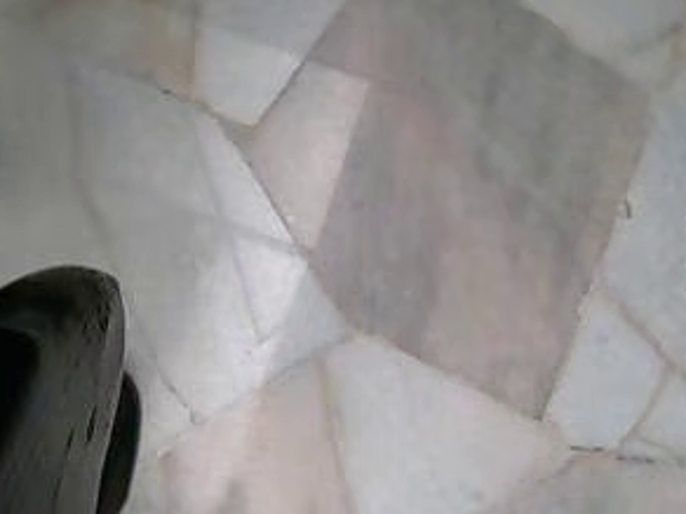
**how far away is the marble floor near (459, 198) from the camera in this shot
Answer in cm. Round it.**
67 cm

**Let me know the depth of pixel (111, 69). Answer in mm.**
616 mm

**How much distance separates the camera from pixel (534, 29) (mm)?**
682 mm

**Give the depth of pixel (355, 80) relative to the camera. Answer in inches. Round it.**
26 in

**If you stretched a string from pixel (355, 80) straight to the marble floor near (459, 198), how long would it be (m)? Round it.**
0.11 m

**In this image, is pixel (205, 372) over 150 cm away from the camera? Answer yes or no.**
No

